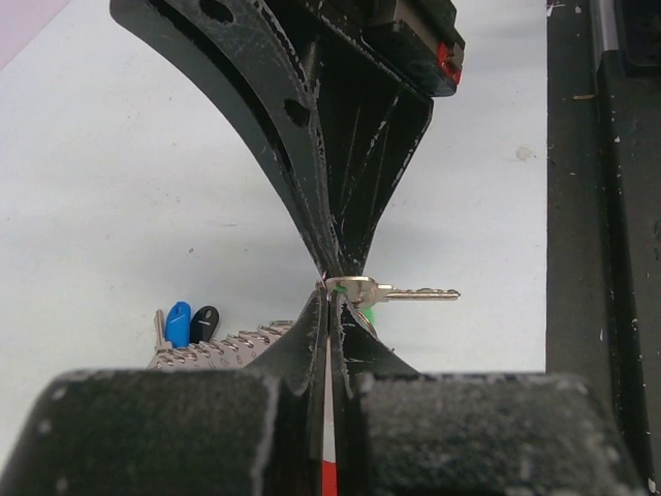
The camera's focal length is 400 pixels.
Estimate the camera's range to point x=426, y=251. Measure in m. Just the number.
0.265

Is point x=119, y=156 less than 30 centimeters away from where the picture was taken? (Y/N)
N.

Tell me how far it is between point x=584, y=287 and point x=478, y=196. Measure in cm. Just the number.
8.7

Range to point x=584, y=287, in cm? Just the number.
23.8

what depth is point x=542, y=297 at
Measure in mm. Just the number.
233

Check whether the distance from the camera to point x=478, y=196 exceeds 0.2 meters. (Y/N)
Y.

